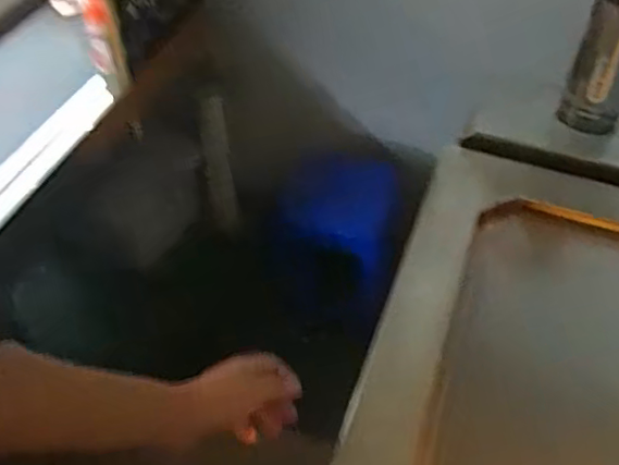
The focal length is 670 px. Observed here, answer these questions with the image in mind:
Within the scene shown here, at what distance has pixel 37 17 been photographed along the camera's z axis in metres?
1.776

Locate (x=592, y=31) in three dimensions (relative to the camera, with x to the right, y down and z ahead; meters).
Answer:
(0.404, -0.285, 0.948)

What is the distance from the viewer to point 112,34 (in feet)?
5.328

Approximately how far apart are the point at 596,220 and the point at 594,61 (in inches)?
8.78

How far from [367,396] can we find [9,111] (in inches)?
59.43

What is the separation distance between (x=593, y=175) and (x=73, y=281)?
113.8 centimetres

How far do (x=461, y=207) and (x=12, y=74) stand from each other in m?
1.410

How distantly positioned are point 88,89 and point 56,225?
578 millimetres

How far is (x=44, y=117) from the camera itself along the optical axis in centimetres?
189.0

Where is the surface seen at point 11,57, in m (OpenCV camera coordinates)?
(-0.762, -0.446, 1.810)

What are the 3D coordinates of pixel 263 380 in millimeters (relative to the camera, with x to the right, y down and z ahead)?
(-43, 143, 642)

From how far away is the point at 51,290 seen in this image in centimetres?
153.2

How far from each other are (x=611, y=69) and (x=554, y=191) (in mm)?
185

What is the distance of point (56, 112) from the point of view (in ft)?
6.209

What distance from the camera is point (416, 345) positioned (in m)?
0.739

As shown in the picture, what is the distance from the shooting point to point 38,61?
184.2 cm

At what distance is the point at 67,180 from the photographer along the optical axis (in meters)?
1.499

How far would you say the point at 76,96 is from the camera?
75.56 inches
